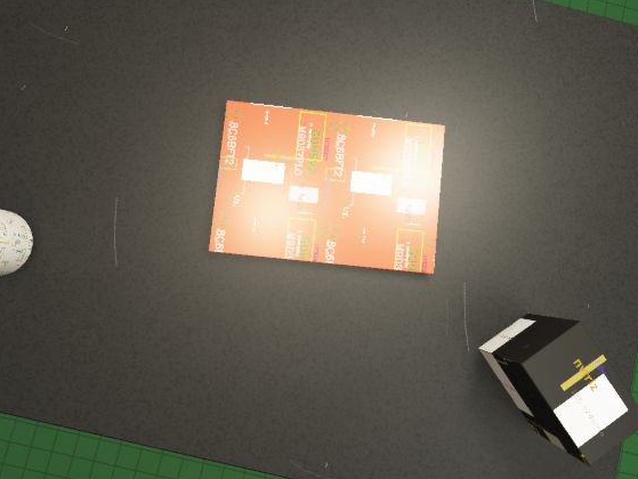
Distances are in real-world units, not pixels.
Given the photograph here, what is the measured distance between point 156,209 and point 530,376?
40.0 centimetres

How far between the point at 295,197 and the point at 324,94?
124 millimetres

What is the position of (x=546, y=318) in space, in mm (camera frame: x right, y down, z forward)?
(227, 79, 479)

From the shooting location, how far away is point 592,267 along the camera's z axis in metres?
0.532

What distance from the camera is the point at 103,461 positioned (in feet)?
4.149

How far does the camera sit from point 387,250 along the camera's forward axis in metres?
0.507

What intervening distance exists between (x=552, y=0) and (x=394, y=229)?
133.5 cm

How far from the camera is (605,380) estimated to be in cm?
42.4

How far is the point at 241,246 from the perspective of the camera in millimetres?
498

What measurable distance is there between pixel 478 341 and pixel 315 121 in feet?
0.973

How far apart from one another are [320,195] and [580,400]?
0.309 m

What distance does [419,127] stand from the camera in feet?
1.706

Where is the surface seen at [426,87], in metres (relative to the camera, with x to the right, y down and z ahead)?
(0.121, -0.172, 0.537)

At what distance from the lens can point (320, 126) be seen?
0.514 metres

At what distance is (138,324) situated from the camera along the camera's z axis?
1.635ft

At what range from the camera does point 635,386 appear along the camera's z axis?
1364 mm

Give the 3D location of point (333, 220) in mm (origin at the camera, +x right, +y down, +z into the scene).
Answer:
(16, -20, 506)
